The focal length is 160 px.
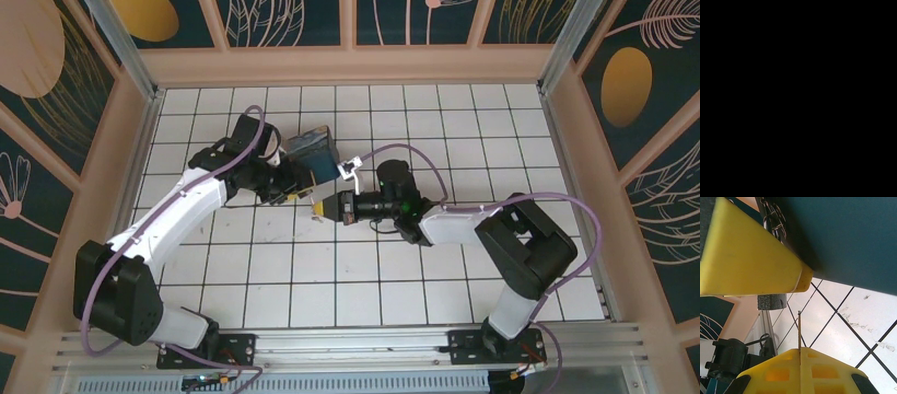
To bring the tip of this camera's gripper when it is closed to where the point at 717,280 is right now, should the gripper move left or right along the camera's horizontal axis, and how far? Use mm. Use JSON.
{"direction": "left", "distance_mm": 29}

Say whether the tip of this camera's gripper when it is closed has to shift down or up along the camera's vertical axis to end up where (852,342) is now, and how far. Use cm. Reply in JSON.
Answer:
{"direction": "down", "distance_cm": 3.4}

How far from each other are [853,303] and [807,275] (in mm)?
195

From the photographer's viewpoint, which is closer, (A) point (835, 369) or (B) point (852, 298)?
(A) point (835, 369)

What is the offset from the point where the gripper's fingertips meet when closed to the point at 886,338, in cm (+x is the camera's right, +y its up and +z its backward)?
(10.9, -1.8, -10.8)

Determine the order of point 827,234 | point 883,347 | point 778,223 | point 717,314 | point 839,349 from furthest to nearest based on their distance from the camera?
point 717,314 → point 839,349 → point 883,347 → point 778,223 → point 827,234

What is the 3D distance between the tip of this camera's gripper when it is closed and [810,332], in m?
0.251

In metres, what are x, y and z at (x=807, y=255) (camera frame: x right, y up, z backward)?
(0.004, 0.019, -0.078)

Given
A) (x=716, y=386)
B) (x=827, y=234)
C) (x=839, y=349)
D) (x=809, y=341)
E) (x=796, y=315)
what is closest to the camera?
(x=827, y=234)

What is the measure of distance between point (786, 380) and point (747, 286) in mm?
38

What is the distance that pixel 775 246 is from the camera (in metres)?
0.061

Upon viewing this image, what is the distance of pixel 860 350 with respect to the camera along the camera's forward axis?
224 mm

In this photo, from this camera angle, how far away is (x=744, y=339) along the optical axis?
73.5 cm

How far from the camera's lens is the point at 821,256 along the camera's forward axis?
0.065m

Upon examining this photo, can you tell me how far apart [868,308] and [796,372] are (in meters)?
0.205

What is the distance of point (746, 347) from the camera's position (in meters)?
0.397

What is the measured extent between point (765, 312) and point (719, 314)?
19.9cm

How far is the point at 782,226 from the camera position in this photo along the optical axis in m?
0.077

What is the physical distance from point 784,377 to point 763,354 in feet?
1.372

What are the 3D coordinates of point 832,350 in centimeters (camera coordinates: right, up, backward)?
(5.6, -9.1, -26.8)

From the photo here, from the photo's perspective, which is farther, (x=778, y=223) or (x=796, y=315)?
(x=796, y=315)

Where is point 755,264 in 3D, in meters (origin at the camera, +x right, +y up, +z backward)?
(-0.016, 0.011, -0.059)

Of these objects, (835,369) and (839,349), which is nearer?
(835,369)

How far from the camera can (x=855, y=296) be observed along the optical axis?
27.1cm

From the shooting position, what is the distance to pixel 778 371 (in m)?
0.071

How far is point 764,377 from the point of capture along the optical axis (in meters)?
0.064

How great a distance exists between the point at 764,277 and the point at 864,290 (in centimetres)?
23.0
